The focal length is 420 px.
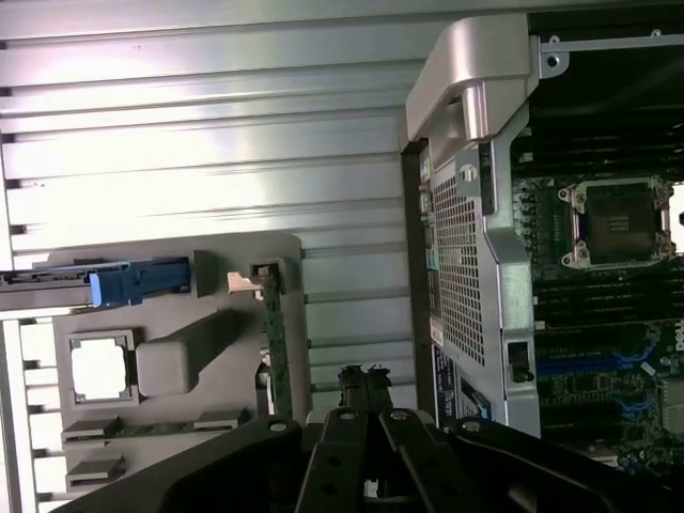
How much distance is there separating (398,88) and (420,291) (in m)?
0.178

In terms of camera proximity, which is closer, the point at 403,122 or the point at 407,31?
the point at 403,122

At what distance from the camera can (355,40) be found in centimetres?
36.4

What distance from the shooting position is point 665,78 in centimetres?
27.0

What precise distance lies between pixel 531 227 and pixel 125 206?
13.82 inches

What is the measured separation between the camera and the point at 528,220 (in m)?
0.353

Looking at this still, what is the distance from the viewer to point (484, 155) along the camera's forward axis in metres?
0.219

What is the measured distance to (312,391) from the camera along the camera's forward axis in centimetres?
37.5

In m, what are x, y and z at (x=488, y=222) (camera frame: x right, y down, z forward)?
(0.077, -0.020, 0.217)

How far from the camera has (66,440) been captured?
34.1 centimetres

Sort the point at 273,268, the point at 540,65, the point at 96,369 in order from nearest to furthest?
the point at 540,65
the point at 273,268
the point at 96,369

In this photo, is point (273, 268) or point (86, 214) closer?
point (273, 268)

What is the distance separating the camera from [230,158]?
36.7 cm

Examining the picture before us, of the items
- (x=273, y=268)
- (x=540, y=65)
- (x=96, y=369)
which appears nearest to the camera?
(x=540, y=65)

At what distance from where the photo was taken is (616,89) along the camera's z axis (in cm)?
28.3

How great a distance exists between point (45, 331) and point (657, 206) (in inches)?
21.37

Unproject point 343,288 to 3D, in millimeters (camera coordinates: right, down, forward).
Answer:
(2, 23, 372)

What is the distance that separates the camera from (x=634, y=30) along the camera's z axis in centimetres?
20.1

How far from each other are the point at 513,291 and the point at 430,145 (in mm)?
150

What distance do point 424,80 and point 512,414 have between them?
193 millimetres

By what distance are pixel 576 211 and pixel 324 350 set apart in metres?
0.245

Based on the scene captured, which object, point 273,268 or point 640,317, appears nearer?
point 273,268

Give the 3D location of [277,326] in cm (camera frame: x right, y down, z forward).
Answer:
(-4.6, 4.7, 30.7)
